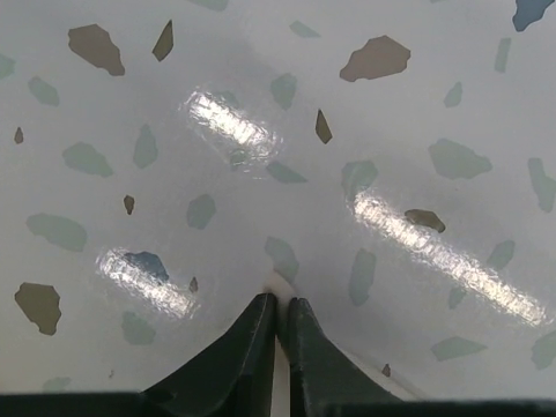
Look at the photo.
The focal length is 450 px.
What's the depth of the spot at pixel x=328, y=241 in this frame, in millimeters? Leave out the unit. 149
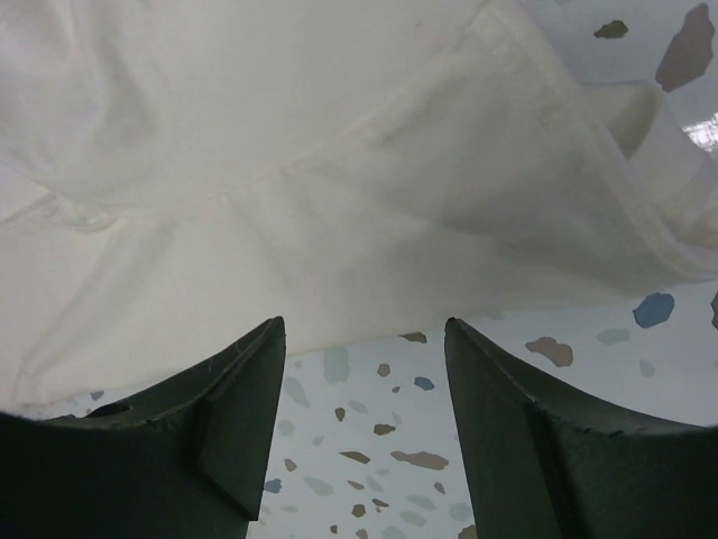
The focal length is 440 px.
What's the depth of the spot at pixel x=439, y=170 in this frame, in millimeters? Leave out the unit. 169
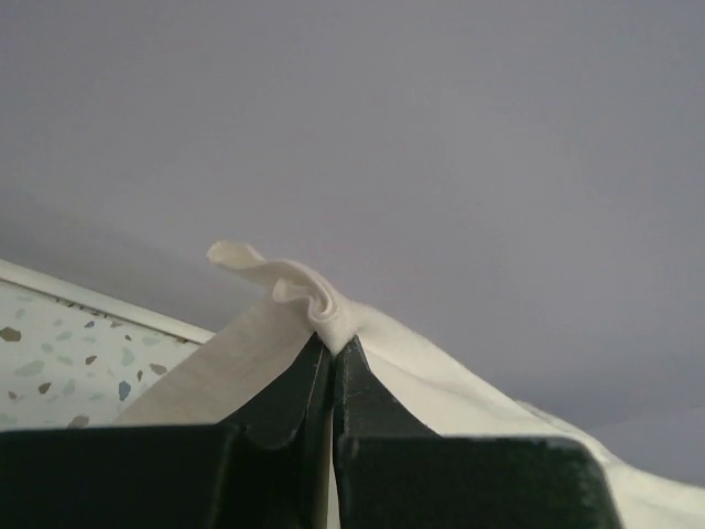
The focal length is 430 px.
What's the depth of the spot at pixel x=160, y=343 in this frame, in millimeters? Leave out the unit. 527
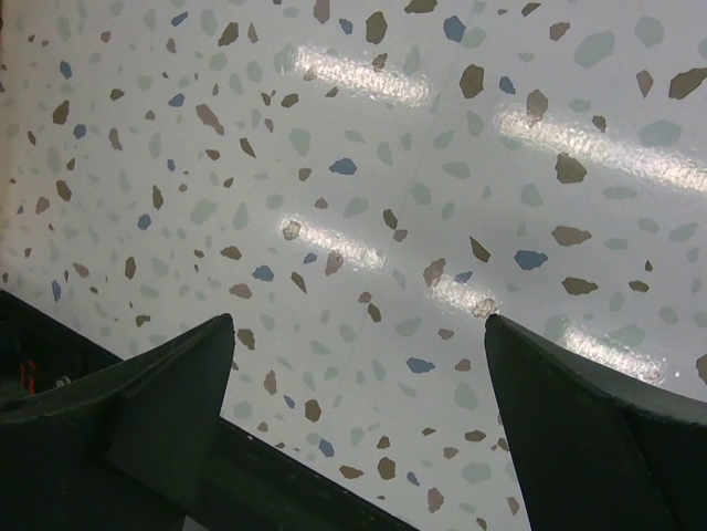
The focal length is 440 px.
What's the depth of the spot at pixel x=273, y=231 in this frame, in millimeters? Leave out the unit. 323
